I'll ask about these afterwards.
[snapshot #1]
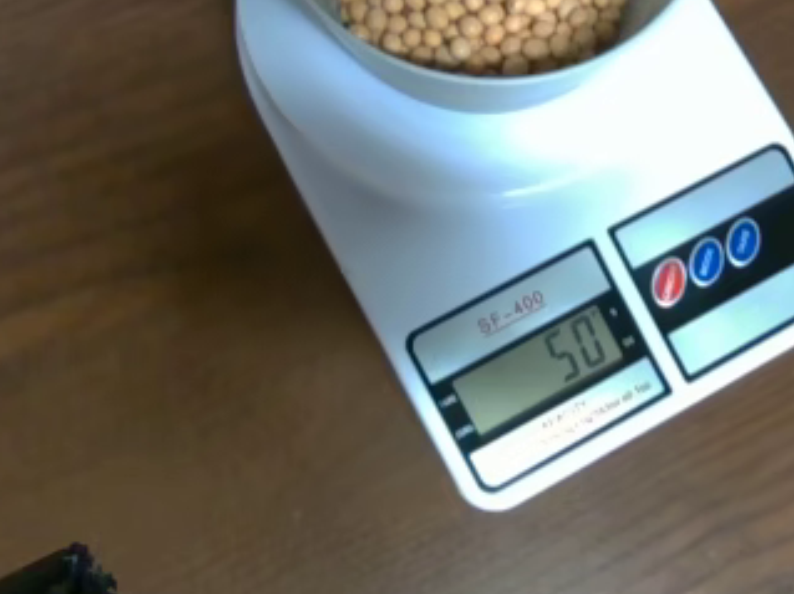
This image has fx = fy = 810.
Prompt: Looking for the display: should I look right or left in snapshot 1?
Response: right

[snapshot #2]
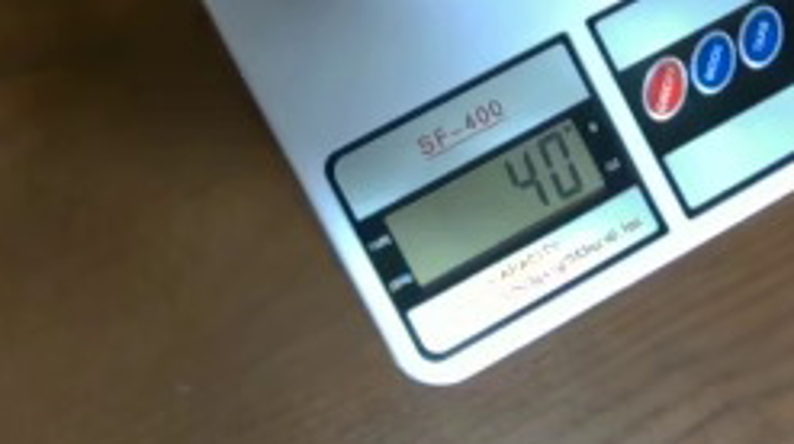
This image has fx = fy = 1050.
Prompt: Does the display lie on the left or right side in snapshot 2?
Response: right

